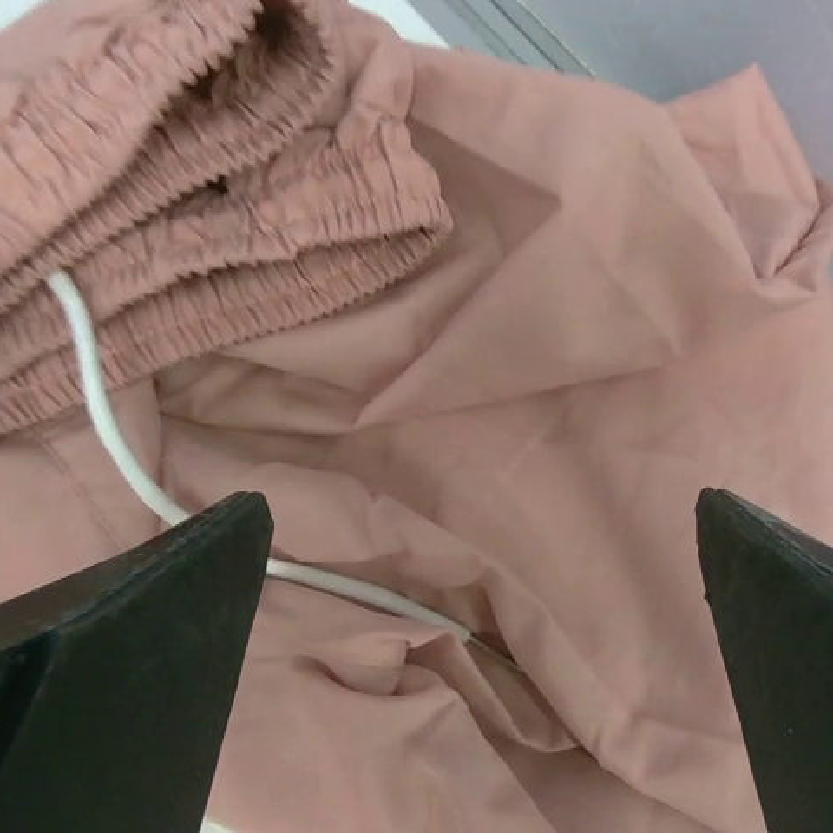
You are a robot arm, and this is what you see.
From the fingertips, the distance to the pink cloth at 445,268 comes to 8.9 cm.
